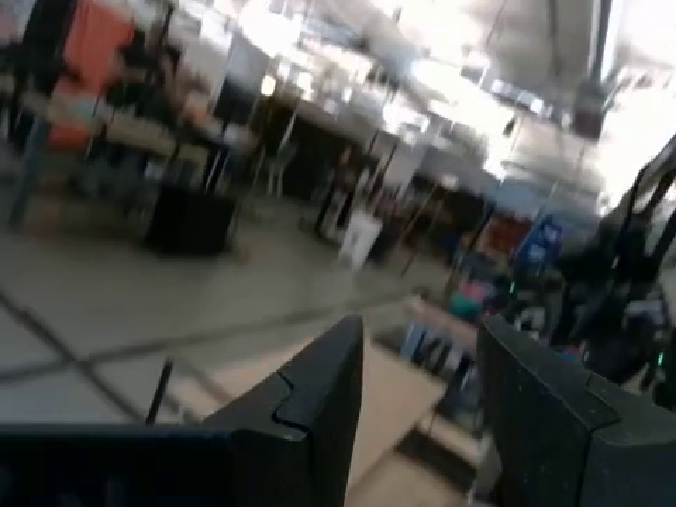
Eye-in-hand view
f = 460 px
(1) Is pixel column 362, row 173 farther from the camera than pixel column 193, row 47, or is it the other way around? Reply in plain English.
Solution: Given pixel column 362, row 173 and pixel column 193, row 47, the farther one from the lens is pixel column 362, row 173.
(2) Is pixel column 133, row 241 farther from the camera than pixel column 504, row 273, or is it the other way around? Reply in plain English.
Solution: Given pixel column 133, row 241 and pixel column 504, row 273, the farther one from the lens is pixel column 133, row 241.
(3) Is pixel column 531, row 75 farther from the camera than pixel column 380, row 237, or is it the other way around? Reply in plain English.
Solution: Given pixel column 531, row 75 and pixel column 380, row 237, the farther one from the lens is pixel column 380, row 237.
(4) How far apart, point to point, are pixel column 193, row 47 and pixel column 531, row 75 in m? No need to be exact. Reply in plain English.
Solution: From pixel column 193, row 47 to pixel column 531, row 75 it is 3.2 m.
